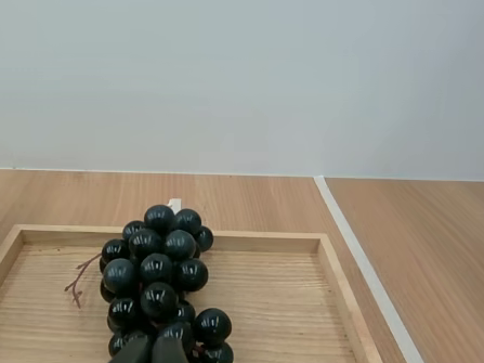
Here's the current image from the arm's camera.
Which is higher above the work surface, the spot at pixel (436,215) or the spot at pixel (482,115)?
the spot at pixel (482,115)
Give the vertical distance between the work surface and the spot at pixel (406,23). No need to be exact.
17 cm
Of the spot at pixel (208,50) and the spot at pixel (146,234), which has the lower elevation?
the spot at pixel (146,234)
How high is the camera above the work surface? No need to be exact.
22 cm
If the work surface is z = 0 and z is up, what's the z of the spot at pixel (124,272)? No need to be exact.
6 cm
